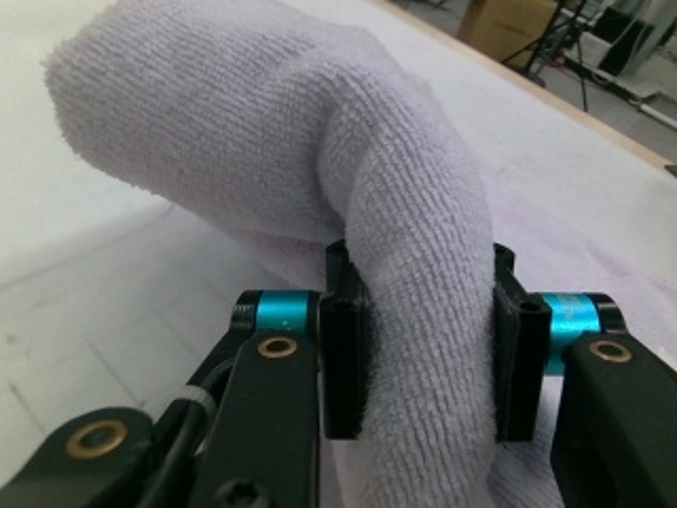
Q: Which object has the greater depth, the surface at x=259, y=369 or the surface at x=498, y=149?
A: The surface at x=498, y=149
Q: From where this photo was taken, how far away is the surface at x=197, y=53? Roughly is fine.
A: 92 mm
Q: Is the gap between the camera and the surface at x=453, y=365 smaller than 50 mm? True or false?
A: False
